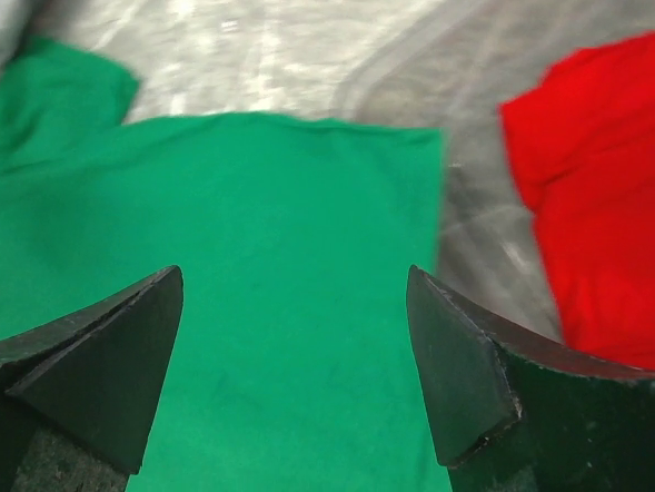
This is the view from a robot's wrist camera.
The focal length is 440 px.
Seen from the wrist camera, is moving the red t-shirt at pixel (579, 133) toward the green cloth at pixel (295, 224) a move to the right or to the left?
left
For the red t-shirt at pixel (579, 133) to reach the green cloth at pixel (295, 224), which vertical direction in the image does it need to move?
down
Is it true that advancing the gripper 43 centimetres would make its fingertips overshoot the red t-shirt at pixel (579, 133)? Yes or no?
yes
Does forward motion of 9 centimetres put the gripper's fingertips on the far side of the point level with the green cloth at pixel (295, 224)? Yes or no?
no
